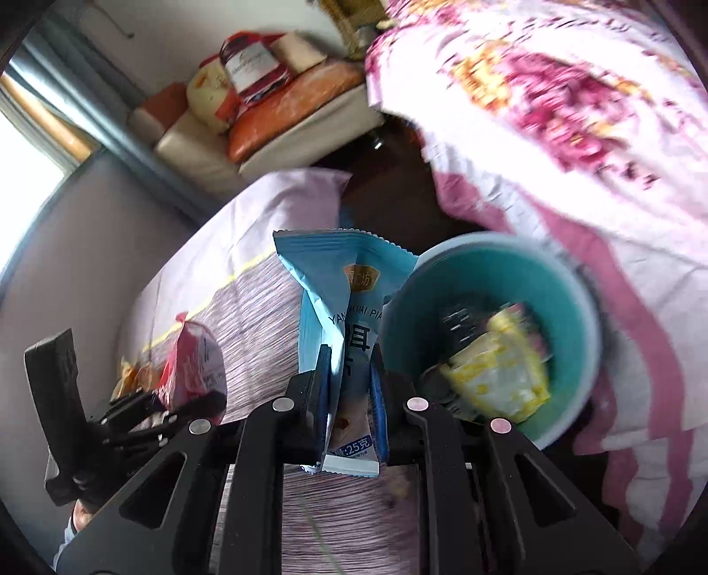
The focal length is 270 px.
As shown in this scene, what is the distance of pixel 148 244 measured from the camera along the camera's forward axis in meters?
0.84

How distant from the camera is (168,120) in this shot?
0.83 m

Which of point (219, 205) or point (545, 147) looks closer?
point (545, 147)

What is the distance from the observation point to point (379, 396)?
3.24 inches

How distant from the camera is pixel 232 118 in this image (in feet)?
3.59

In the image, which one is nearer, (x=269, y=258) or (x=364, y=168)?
(x=269, y=258)

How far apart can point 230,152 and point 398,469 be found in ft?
3.93

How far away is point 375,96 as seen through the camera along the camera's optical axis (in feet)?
1.92

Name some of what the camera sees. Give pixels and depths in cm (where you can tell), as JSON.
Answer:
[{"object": "yellow wrapper", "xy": [500, 376], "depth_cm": 24.9}, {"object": "sofa", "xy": [266, 132], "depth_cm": 92.0}, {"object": "pink wrapper", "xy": [194, 367]}, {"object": "teal bin", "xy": [575, 310], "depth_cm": 20.2}]

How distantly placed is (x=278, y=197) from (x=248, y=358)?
239mm

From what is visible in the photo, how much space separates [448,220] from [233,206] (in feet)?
2.30

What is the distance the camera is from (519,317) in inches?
11.56

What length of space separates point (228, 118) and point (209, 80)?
270 mm

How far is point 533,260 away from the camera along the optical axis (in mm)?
241

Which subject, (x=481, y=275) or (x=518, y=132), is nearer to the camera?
(x=518, y=132)

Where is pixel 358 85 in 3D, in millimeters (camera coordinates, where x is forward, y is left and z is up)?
(863, -34, 783)

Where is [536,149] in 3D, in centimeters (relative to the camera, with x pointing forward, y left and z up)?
(21.6, -19.9, 14.6)

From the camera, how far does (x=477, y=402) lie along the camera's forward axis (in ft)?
0.88
